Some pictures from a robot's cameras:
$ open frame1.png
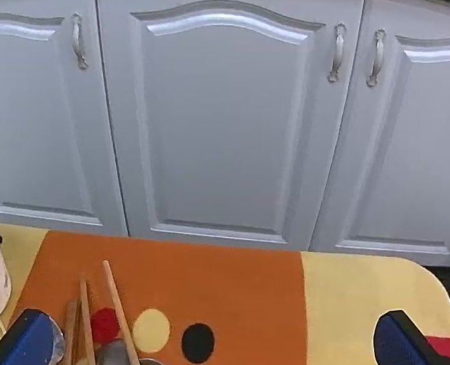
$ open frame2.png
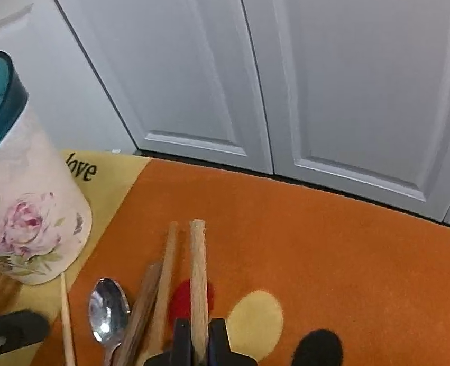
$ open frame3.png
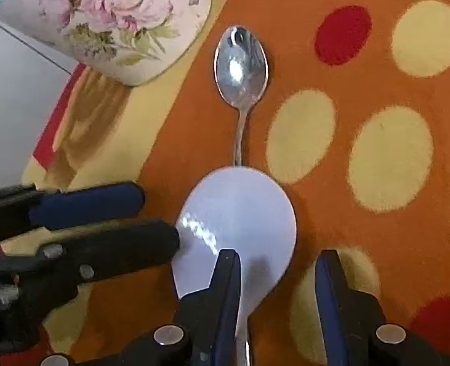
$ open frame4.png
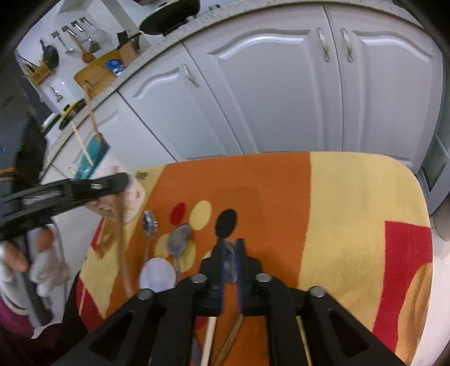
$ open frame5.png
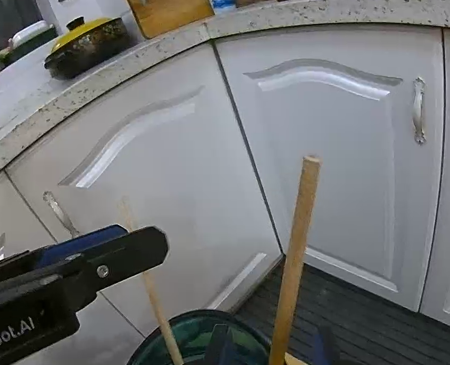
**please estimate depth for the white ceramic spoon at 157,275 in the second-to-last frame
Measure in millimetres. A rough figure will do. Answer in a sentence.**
The camera depth at the white ceramic spoon at 157,275 in the second-to-last frame is 185 mm.

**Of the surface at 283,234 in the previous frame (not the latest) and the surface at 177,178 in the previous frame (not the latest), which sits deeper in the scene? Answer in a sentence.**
Of the surface at 283,234 in the previous frame (not the latest) and the surface at 177,178 in the previous frame (not the latest), the more remote from the camera is the surface at 177,178 in the previous frame (not the latest).

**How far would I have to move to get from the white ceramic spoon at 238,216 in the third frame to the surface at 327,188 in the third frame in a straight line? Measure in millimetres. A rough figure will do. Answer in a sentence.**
Taking depth into account, the white ceramic spoon at 238,216 in the third frame and the surface at 327,188 in the third frame are 35 mm apart.

